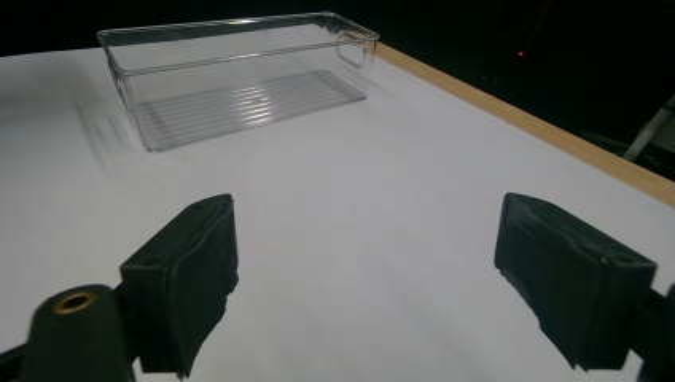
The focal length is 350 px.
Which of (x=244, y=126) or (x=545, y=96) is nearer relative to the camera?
(x=244, y=126)

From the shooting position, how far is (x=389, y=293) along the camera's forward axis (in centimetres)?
21.8

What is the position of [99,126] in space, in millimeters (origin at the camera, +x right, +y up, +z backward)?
(-224, 61, -325)

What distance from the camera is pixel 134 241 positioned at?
0.756 ft

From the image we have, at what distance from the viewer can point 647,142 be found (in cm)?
131.4

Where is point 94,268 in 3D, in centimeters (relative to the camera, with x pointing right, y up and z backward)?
(-14.9, -4.8, -21.2)

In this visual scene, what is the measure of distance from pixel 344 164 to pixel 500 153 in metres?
0.17

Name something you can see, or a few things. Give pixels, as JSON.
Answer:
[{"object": "clear bin", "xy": [239, 75]}]

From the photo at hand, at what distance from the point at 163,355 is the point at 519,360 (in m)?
0.20

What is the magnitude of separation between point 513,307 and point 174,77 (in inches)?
12.20

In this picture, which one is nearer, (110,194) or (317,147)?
(110,194)

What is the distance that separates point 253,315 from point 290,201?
0.10m

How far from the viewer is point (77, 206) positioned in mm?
249

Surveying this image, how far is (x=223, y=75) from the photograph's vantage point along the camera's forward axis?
1.044ft

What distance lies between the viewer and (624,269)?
0.06m

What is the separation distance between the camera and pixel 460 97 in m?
0.49

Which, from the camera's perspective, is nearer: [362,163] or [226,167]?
[226,167]

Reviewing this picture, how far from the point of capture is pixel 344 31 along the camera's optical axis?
40.9cm
